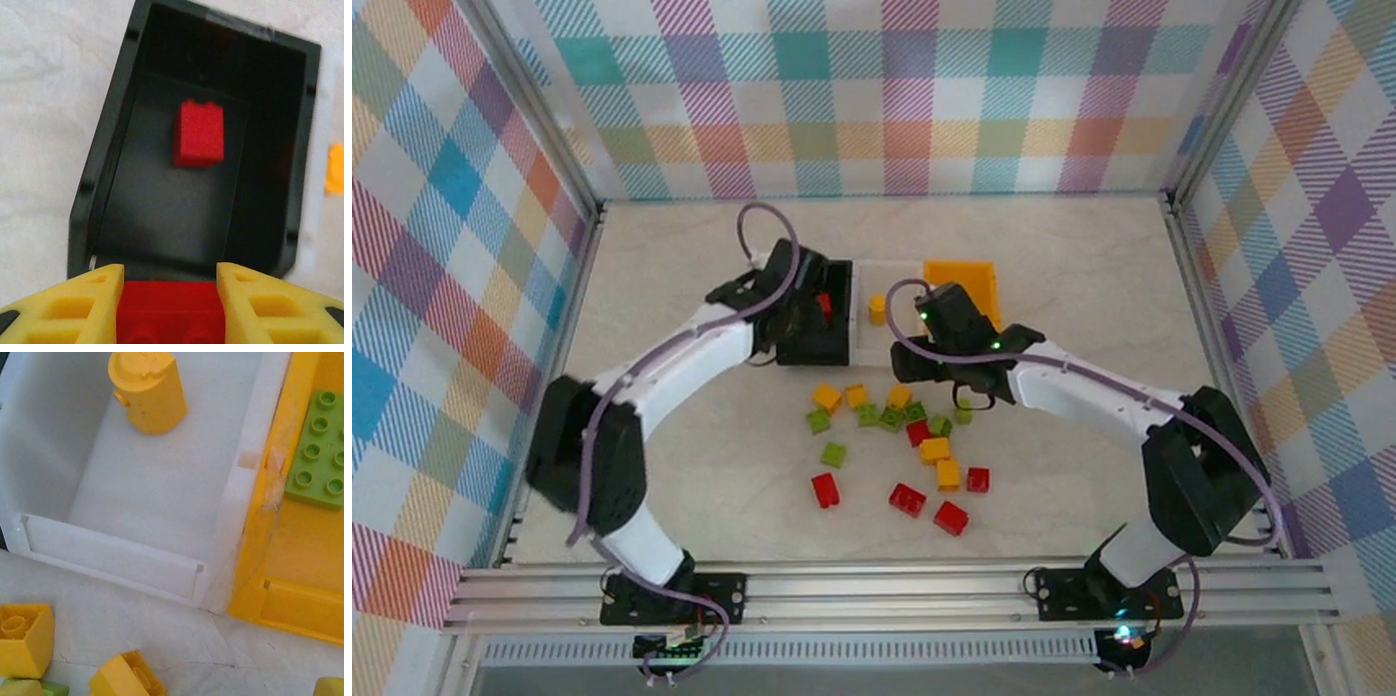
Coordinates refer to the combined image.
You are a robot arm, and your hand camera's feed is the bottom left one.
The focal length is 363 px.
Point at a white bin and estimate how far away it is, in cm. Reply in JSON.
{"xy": [117, 547], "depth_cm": 17.1}
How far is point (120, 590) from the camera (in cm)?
21.4
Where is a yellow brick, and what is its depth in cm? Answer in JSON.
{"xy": [148, 386], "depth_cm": 18.2}
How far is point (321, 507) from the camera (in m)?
0.20
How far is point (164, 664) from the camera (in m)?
0.20
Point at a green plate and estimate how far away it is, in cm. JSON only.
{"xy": [327, 448], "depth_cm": 19.2}
